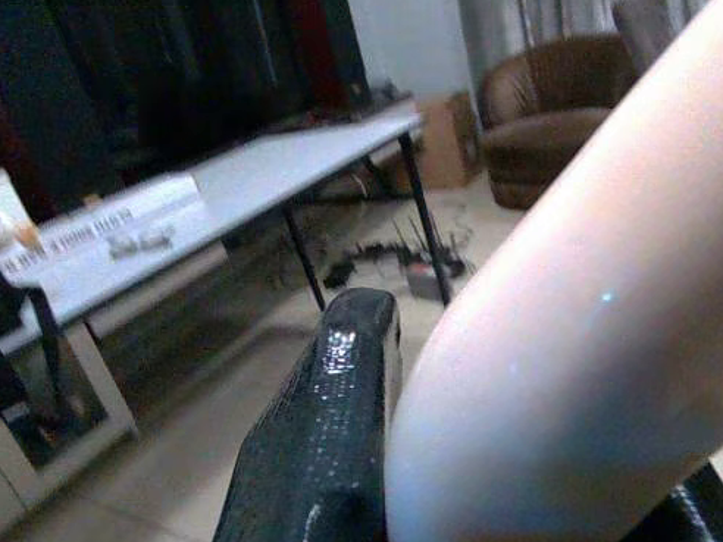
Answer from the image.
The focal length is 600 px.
Input: Is it the case that pixel (664, 318) is closer to the camera than pixel (105, 235)? Return a boolean.
Output: true
Input: How far away from the viewer does pixel (116, 231) sit (millimetres)? Use a full sentence.
Output: Pixel (116, 231) appears at a camera distance of 1299mm.
Input: Tell me which of pixel (24, 425) and pixel (384, 519) is more distant from the lens. Use a full sentence.
Output: For pixel (24, 425) versus pixel (384, 519), the deeper object is pixel (24, 425).
Input: Say which is more distant from the camera: pixel (135, 272) or pixel (415, 533). Use a full sentence.
Output: Of the two, pixel (135, 272) and pixel (415, 533), the farther is pixel (135, 272).
Input: Tell me the distance between pixel (135, 272) and pixel (415, 533). Answer in millimetres. Use a full sentence.
Output: Measured point to point, pixel (135, 272) and pixel (415, 533) are 1060mm apart.
